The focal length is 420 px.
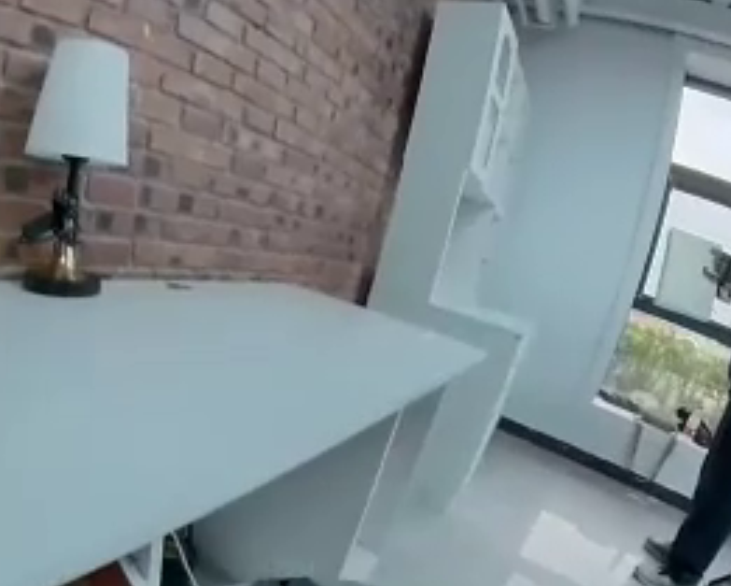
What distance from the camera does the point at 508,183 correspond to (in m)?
2.507

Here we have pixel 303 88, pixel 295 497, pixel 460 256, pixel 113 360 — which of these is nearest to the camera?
pixel 113 360

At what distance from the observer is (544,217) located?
2.782m

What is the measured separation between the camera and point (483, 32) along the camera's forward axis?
1592 mm

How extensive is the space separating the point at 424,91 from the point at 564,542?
197.3 centimetres

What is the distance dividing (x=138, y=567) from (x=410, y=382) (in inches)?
17.08

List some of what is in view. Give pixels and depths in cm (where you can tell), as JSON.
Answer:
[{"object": "table lamp", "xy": [77, 155], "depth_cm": 52.3}, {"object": "window", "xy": [684, 323]}, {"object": "white desk", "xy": [18, 419], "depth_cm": 24.6}]

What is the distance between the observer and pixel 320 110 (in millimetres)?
1273

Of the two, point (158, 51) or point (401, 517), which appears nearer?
point (158, 51)

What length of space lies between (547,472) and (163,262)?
7.959 feet

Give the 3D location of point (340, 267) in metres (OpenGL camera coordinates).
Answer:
(-0.093, 0.098, -1.628)

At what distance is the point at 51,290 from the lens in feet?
1.800

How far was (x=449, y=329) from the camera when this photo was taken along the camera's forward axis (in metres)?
1.638

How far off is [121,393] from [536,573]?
167.1cm

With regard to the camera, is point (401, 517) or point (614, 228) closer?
point (401, 517)

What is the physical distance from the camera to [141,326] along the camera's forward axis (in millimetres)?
538

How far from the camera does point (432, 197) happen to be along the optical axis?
1.674m

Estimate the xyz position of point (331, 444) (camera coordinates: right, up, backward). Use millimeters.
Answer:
(-27, -135, -362)
